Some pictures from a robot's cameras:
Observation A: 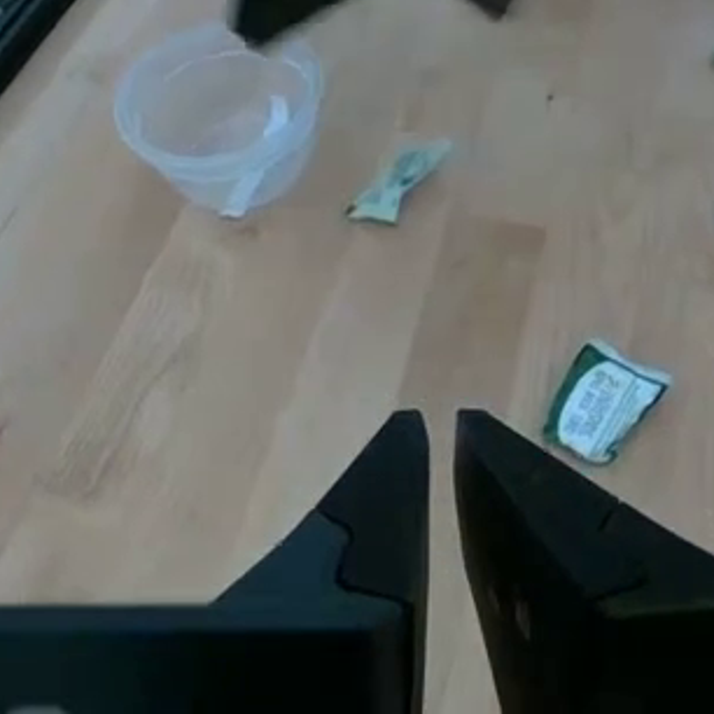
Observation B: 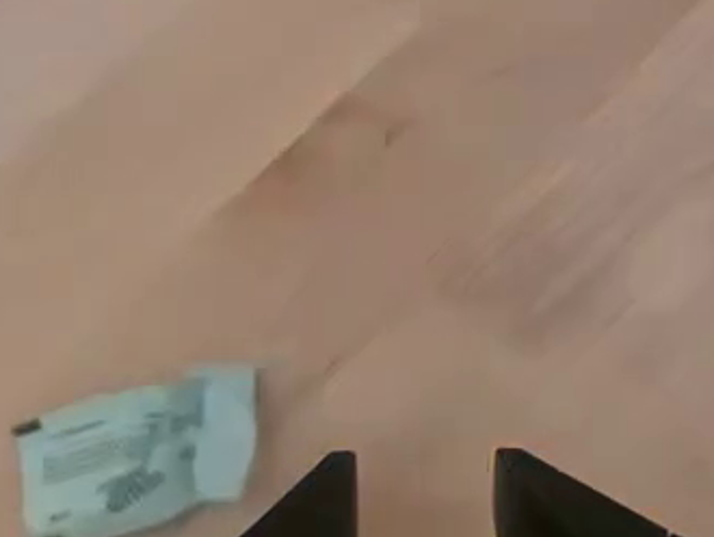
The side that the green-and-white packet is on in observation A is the right.
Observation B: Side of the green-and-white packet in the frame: left.
